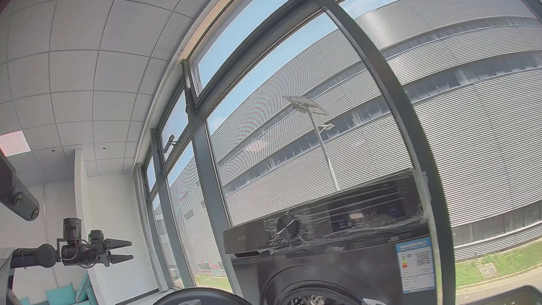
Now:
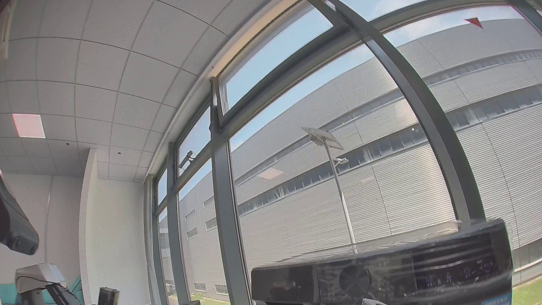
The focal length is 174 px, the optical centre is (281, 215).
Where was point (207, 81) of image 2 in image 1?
[178, 64]
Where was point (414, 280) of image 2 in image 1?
[329, 224]
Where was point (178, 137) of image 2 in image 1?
[158, 123]
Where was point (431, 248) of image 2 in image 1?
[342, 196]
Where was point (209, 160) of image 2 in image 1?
[190, 142]
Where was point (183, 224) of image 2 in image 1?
[178, 208]
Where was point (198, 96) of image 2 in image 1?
[171, 80]
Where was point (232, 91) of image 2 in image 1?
[204, 70]
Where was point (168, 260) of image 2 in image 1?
[168, 245]
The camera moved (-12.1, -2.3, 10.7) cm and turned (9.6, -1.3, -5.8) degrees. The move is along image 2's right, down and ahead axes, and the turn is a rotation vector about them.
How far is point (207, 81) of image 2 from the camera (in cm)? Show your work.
Match in image 1: (178, 64)
Lens distortion: too large to triangulate
Depth by eye ≈ 173.6 cm
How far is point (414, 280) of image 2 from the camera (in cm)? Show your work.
Match in image 1: (329, 224)
Lens distortion: too large to triangulate
Depth by eye ≈ 24.4 cm
